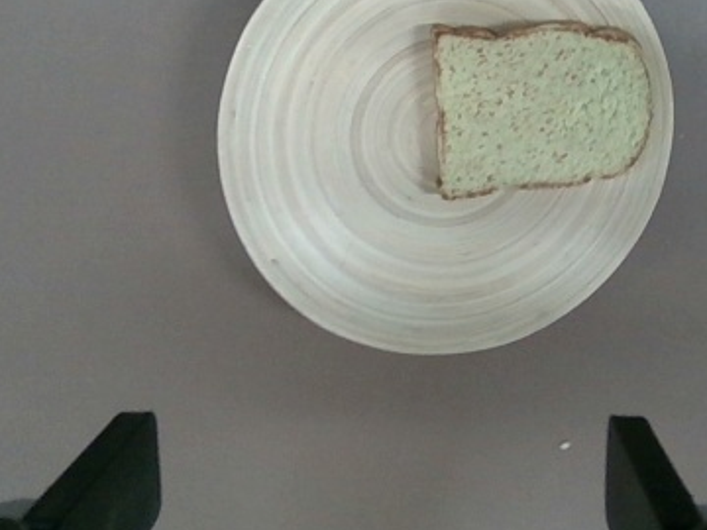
Report the horizontal and vertical correction that brings the gripper in line with the bread located at (544, 105). (Unit: cm)

Right 8.5 cm / up 7.7 cm

What lateral offset do the fingertips have to make up to be aligned with the plate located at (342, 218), in cm?

Left 5.0 cm

Estimate the camera's range to the plate. (Unit: cm)

52.2 cm

how far do I still have to push forward to be even with the bread located at (544, 105)
(Unit: cm)

34.6 cm

